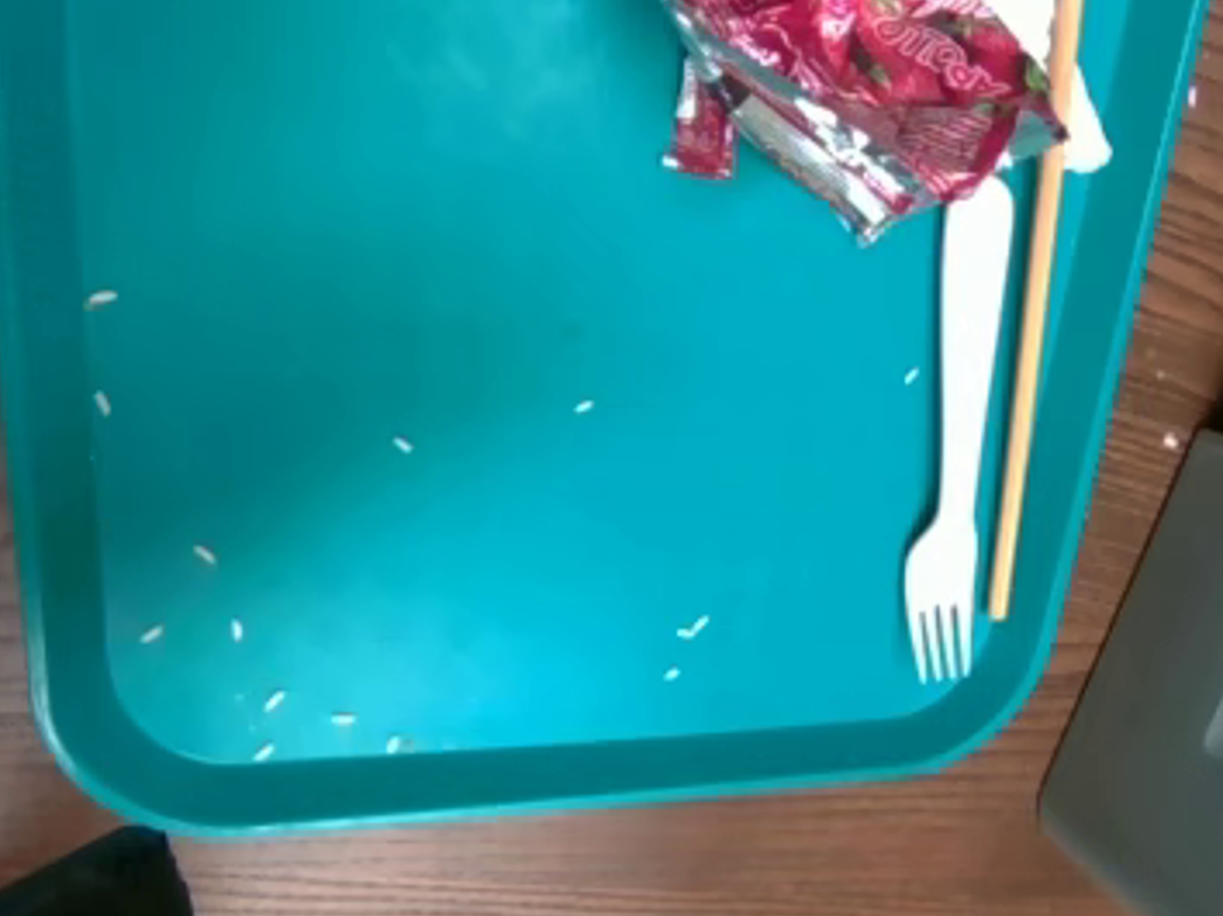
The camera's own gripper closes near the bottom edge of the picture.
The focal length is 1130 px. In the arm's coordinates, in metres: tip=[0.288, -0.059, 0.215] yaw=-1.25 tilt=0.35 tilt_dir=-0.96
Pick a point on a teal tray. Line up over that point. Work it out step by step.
Teal tray: at (329, 63)
Going straight down, the gripper lands at: (438, 338)
Offset right in the image ≈ -0.020 m
Offset up in the image ≈ 0.067 m
Image right, in the arm's axes = (cos(yaw), sin(yaw)) = (cos(-1.25), sin(-1.25)) = (0.315, -0.949)
Image up, in the arm's axes = (-sin(yaw), cos(yaw)) = (0.949, 0.315)
Move = offset right * image right + offset up * image up = -0.020 * (0.315, -0.949) + 0.067 * (0.949, 0.315) = (0.057, 0.040) m
Target = tip + move = (0.288, -0.059) + (0.057, 0.040) = (0.345, -0.019) m
Length of the move = sqrt(0.057^2 + 0.040^2) = 0.070 m
Lined up before the move (within 0.02 m)? 0.070 >= 0.02, so no
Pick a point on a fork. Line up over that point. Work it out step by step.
Fork: at (975, 233)
Going straight down, the gripper lands at: (438, 338)
Offset right in the image ≈ 0.153 m
Offset up in the image ≈ 0.022 m
Image right, in the arm's axes = (cos(yaw), sin(yaw)) = (cos(-1.25), sin(-1.25)) = (0.315, -0.949)
Image up, in the arm's axes = (-sin(yaw), cos(yaw)) = (0.949, 0.315)
Move = offset right * image right + offset up * image up = 0.153 * (0.315, -0.949) + 0.022 * (0.949, 0.315) = (0.069, -0.138) m
Target = tip + move = (0.288, -0.059) + (0.069, -0.138) = (0.357, -0.197) m
Length of the move = sqrt(0.069^2 + (-0.138)^2) = 0.154 m
Lined up before the move (within 0.02 m)? 0.154 >= 0.02, so no
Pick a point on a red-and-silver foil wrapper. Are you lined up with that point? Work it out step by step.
Red-and-silver foil wrapper: at (861, 63)
Going straight down, the gripper lands at: (438, 338)
Offset right in the image ≈ 0.093 m
Offset up in the image ≈ 0.067 m
Image right, in the arm's axes = (cos(yaw), sin(yaw)) = (cos(-1.25), sin(-1.25)) = (0.315, -0.949)
Image up, in the arm's axes = (-sin(yaw), cos(yaw)) = (0.949, 0.315)
Move = offset right * image right + offset up * image up = 0.093 * (0.315, -0.949) + 0.067 * (0.949, 0.315) = (0.093, -0.067) m
Target = tip + move = (0.288, -0.059) + (0.093, -0.067) = (0.381, -0.126) m
Length of the move = sqrt(0.093^2 + (-0.067)^2) = 0.115 m
Lined up (within 0.02 m)? 0.115 >= 0.02, so no
